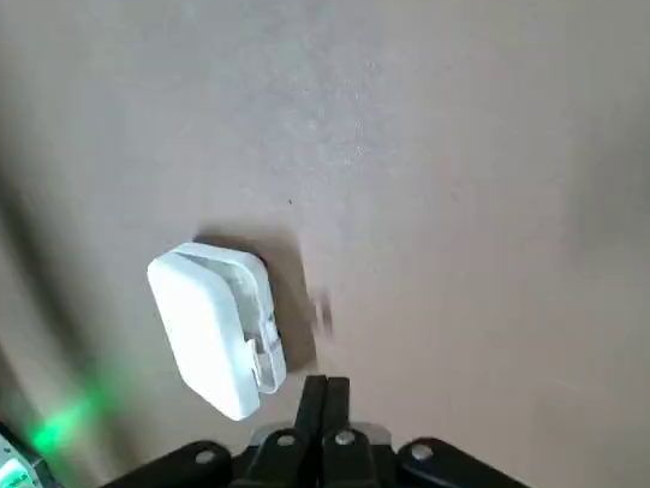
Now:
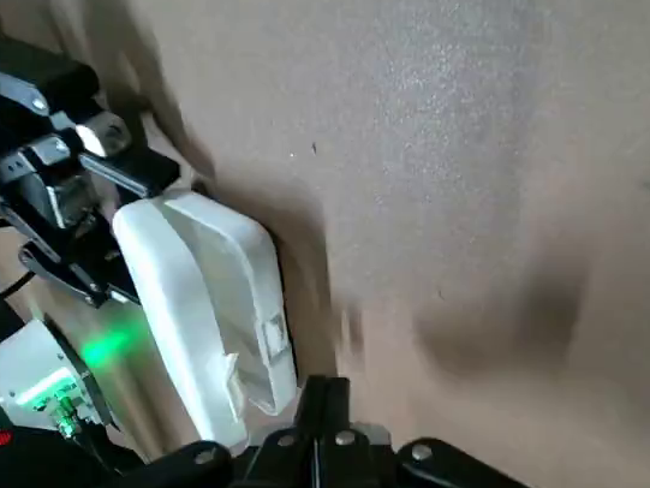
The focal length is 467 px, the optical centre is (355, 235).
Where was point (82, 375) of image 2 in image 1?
[32, 464]
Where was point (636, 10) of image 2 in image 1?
[435, 126]
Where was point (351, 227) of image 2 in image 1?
[317, 244]
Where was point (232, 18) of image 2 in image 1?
[232, 132]
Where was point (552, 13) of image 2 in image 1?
[404, 127]
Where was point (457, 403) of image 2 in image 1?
[395, 338]
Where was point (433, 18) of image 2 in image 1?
[352, 130]
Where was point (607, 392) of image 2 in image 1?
[467, 300]
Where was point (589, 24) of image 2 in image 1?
[419, 131]
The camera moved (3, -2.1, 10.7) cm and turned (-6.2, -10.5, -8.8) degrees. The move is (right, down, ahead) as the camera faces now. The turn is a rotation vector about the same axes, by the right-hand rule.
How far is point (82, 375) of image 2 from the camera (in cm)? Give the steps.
In image 1: (32, 464)
Lens distortion: small
Corrected for the turn = (32, 464) rotated by (6.2, 10.5, 8.8) degrees = (132, 347)
Parallax in x = 132 - 82 = 50 px
Pixels from centre = 132 - 355 = -223 px
Depth = (focal length · move right - pixels from centre · move ahead) / parallax = (467 · 3 - (-223) · 10.7) / 50 = (1401 - (-2386.1)) / 50 = 3787.1 / 50 = 75.7 cm
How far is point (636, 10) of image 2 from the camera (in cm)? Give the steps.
In image 1: (435, 126)
Lens distortion: small
Corrected for the turn = (435, 126) rotated by (6.2, 10.5, 8.8) degrees = (553, 85)
Parallax in x = 553 - 636 = -83 px
Pixels from centre = 553 - 355 = 198 px
Depth = (focal length · move right - pixels from centre · move ahead) / parallax = (467 · 3 - 198 · 10.7) / (-83) = (1401 - 2118.6) / (-83) = -717.6 / (-83) = 8.6 cm
